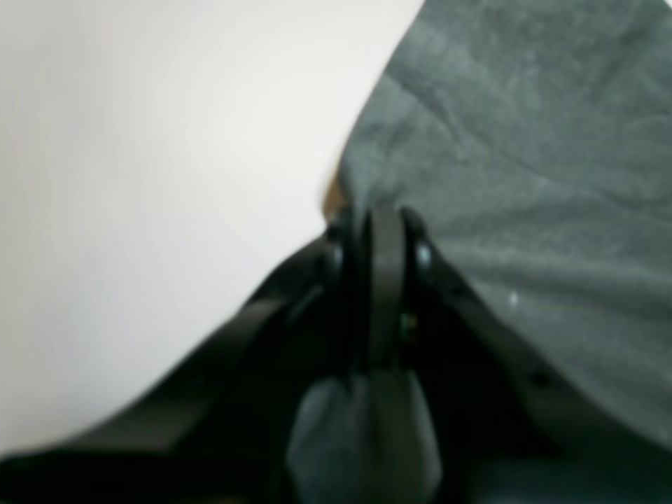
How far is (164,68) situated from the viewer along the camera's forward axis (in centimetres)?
16.3

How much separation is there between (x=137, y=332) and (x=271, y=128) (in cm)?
9.1

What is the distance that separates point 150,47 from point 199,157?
0.181 feet

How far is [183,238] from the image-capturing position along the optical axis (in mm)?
146

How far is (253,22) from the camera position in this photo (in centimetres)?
16.7

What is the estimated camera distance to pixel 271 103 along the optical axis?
0.159m

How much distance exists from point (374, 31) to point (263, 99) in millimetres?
58

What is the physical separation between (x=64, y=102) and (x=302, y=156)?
9.7 cm

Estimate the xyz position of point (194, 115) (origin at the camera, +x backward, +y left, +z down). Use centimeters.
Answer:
(-15.8, 5.6, -5.5)

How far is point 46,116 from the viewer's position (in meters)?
0.158

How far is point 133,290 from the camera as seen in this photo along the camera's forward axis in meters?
0.143

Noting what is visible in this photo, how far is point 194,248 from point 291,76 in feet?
0.265

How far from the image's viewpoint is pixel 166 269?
144mm

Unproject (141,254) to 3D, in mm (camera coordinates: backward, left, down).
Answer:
(-145, 71, 1)

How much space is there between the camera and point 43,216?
14.9 centimetres

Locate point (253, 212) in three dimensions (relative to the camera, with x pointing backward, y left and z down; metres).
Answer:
(-0.148, 0.031, -0.015)

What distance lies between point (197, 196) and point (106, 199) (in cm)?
3.3

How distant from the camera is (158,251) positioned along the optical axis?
0.145 metres
